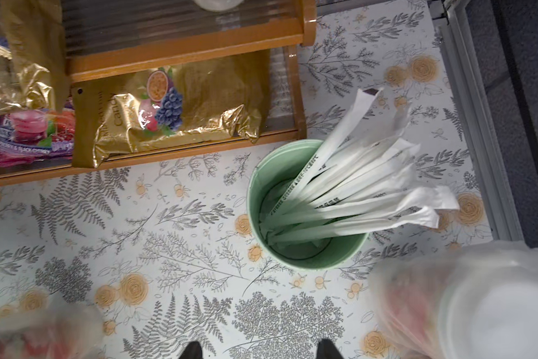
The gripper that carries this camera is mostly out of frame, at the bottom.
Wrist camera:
Aligning the TCP with the green cup at (281, 167) requires a shift to the right.
